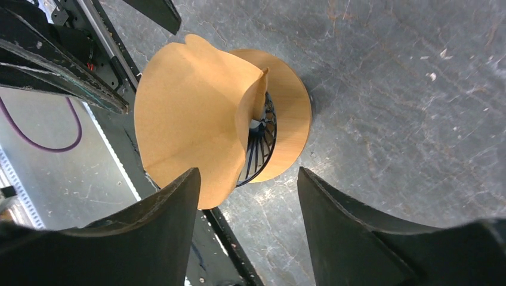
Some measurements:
how much distance between gripper fingers and the filter near [191, 119]
(in centimeters) 7.9 cm
